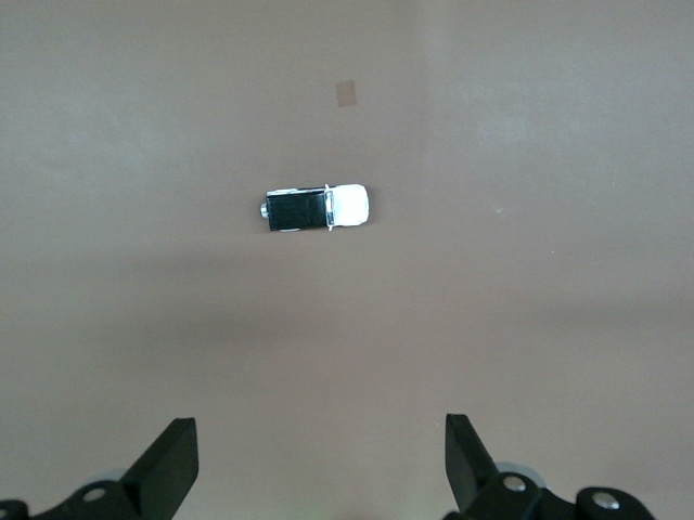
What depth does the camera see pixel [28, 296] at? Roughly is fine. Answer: Roughly 586 millimeters
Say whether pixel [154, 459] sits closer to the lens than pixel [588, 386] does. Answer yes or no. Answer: Yes
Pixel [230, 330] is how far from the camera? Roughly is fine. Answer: Roughly 590 millimeters
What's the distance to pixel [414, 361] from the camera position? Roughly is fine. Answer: Roughly 592 millimeters
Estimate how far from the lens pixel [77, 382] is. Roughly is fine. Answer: Roughly 612 millimeters
